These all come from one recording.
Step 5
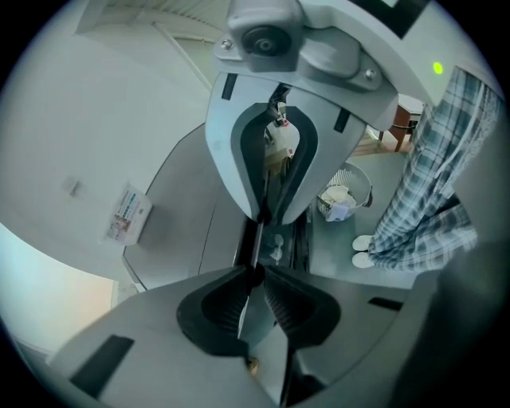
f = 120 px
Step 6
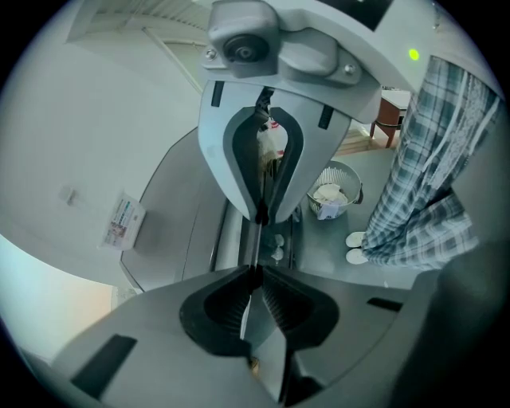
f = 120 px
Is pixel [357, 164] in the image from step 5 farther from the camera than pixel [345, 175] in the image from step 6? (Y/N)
Y
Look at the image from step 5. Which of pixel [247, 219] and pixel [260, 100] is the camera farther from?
pixel [247, 219]
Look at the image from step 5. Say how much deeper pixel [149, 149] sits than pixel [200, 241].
approximately 54.2 centimetres
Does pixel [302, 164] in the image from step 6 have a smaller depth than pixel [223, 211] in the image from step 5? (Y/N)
Y
